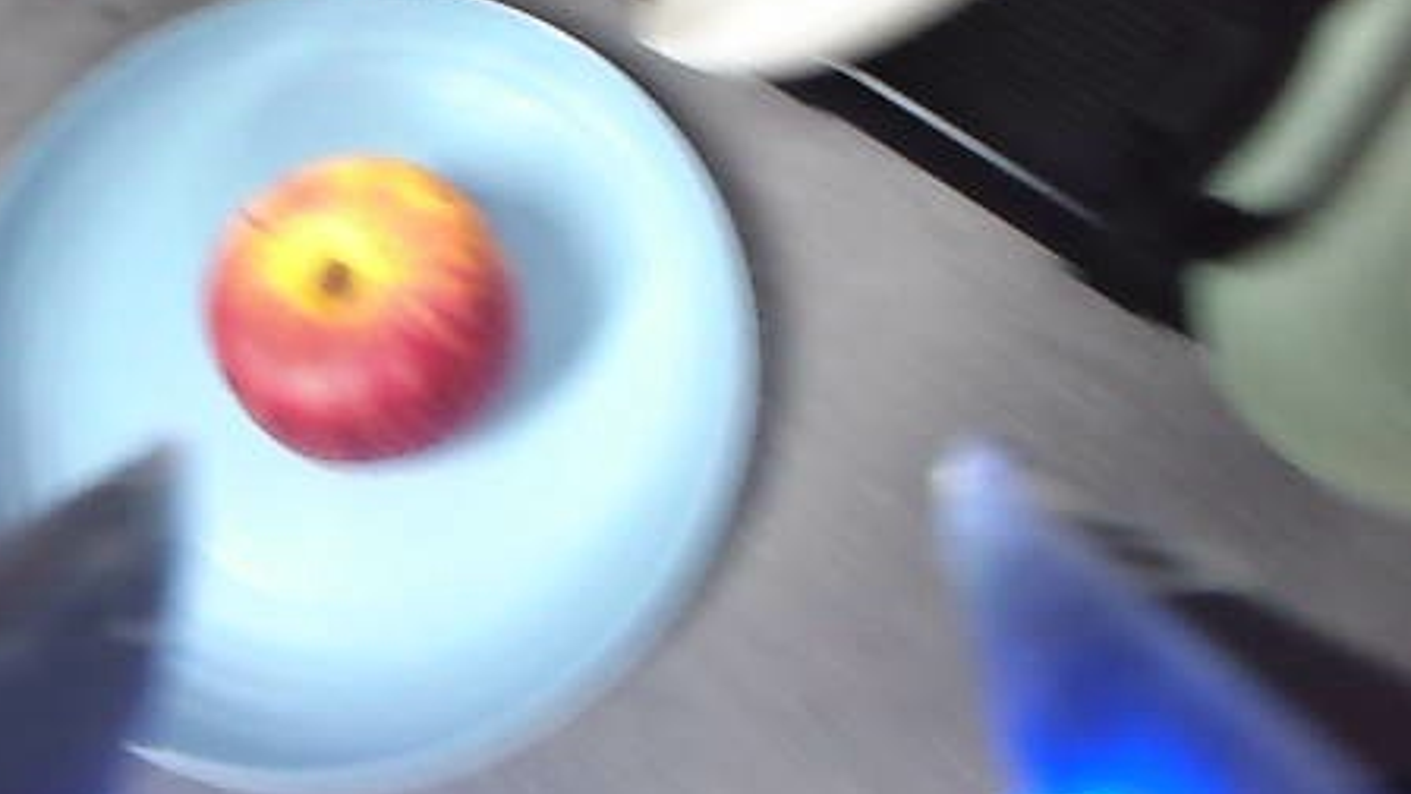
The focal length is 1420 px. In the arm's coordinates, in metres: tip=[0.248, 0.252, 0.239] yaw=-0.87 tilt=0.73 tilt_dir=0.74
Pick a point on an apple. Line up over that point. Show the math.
Apple: at (360, 285)
Going straight down, the gripper lands at: (593, 633)
Gap right in the image ≈ -0.050 m
Gap up in the image ≈ 0.067 m
Image right, in the arm's axes = (cos(yaw), sin(yaw)) = (cos(-0.87), sin(-0.87)) = (0.645, -0.764)
Image up, in the arm's axes = (-sin(yaw), cos(yaw)) = (0.764, 0.645)
Move = gap right × image right + gap up × image up = -0.050 × (0.645, -0.764) + 0.067 × (0.764, 0.645) = (0.019, 0.081) m
Goal = tip + move = (0.248, 0.252) + (0.019, 0.081) = (0.267, 0.333) m
Distance to move = √(0.019² + 0.081²) = 0.083 m
Lined up to begin with (within 0.02 m)? 0.083 ≥ 0.02, so no
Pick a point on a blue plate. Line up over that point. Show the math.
Blue plate: at (382, 625)
Going straight down, the gripper lands at: (593, 633)
Gap right in the image ≈ -0.051 m
Gap up in the image ≈ 0.002 m
Image right, in the arm's axes = (cos(yaw), sin(yaw)) = (cos(-0.87), sin(-0.87)) = (0.645, -0.764)
Image up, in the arm's axes = (-sin(yaw), cos(yaw)) = (0.764, 0.645)
Move = gap right × image right + gap up × image up = -0.051 × (0.645, -0.764) + 0.002 × (0.764, 0.645) = (-0.031, 0.040) m
Goal = tip + move = (0.248, 0.252) + (-0.031, 0.040) = (0.217, 0.292) m
Distance to move = √((-0.031)² + 0.040²) = 0.051 m
Lined up to begin with (within 0.02 m)? 0.051 ≥ 0.02, so no
